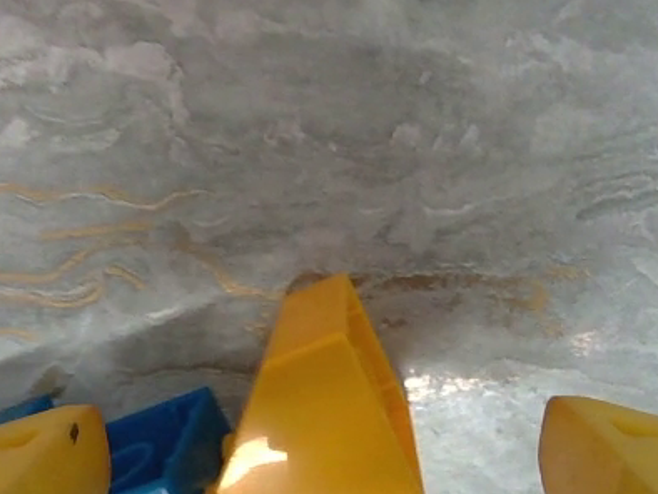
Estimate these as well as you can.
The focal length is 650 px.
For the TCP to aim directly at the blue brick @ (157, 488), the required in-plane correction is 2.6 centimetres left and 1.2 centimetres down.
Distance from the claw tips to the orange-yellow brick @ (324, 428) is estimated at 0.1 centimetres.
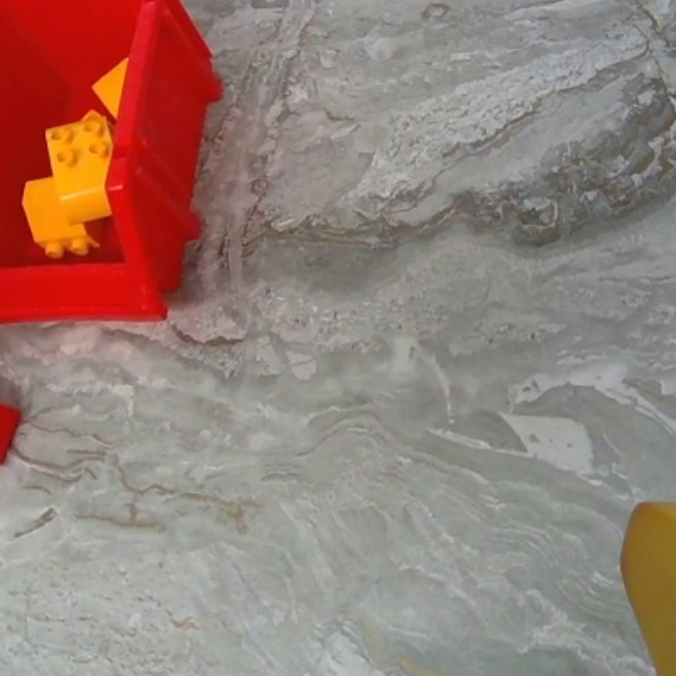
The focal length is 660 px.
Distance from the claw tips to the tray @ (54, 291) is estimated at 24.7 centimetres.
